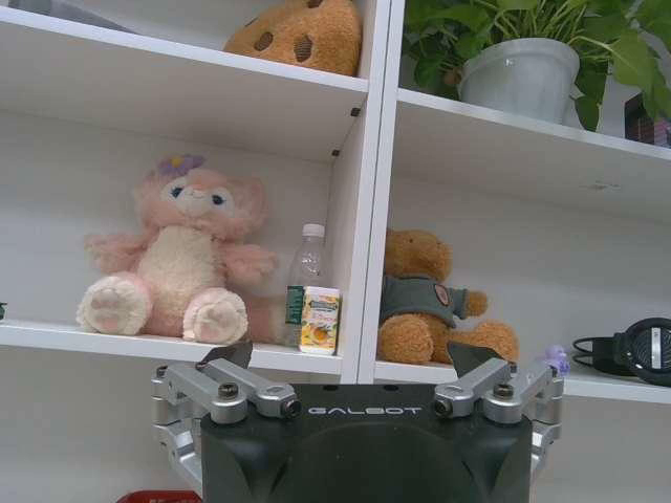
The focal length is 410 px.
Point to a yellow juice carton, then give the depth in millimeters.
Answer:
(320, 320), 490 millimeters

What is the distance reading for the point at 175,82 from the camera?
1.725 feet

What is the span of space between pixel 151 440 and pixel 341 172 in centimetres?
50.2

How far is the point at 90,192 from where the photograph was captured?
65.6 centimetres

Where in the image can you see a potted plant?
(519, 73)

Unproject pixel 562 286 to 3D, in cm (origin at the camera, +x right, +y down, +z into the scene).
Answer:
(45.1, 6.2, 79.2)

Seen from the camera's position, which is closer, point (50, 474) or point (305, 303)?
point (305, 303)

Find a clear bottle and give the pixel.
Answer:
(306, 275)

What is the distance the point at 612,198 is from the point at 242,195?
2.185 ft

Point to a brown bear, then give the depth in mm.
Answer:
(425, 299), 603 mm

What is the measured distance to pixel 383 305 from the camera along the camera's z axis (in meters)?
0.623

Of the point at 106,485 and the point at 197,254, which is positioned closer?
the point at 197,254

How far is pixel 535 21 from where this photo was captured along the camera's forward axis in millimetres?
570

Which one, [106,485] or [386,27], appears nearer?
[386,27]

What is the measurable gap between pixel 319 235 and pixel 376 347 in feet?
0.602

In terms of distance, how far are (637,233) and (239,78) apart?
839 mm

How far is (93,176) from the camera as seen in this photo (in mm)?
660

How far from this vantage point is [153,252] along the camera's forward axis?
1.775ft

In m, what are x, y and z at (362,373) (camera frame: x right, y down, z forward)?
(0.036, 0.133, 0.459)

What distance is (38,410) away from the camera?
0.598m

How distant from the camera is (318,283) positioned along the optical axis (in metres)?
0.570

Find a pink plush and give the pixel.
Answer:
(184, 253)
